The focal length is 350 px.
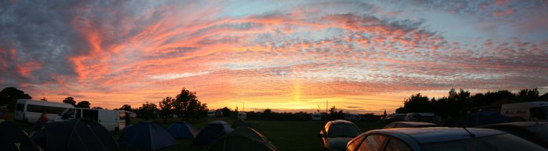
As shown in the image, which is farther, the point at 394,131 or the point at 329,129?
the point at 329,129

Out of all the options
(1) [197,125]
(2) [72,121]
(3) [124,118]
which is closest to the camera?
(2) [72,121]

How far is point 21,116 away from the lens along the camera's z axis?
28891 millimetres

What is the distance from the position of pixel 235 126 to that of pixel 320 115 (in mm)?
46626

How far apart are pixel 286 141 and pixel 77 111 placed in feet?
54.0

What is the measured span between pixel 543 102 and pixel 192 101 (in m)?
44.5

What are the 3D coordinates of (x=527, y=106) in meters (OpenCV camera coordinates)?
(14.65, 1.78, 20.39)

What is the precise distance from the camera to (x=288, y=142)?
21.0m

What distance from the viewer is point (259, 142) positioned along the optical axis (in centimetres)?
900

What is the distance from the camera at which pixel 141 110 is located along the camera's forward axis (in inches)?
2149

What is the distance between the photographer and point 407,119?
4094cm

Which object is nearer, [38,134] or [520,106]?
[38,134]

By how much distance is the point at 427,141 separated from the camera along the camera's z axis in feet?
14.0

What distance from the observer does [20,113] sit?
2903 centimetres

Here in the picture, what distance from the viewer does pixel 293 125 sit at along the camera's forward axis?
4888cm

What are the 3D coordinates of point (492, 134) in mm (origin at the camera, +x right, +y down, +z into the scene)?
(2747, 748, 4434)

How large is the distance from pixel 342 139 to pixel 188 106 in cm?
4489

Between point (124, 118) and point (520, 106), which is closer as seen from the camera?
point (520, 106)

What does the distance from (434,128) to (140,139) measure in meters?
13.9

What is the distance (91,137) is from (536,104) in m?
22.5

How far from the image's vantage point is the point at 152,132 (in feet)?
53.4

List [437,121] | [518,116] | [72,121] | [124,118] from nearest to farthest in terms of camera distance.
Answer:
[72,121]
[518,116]
[124,118]
[437,121]

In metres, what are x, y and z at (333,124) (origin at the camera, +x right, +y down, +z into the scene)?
(2.30, 1.90, 13.57)
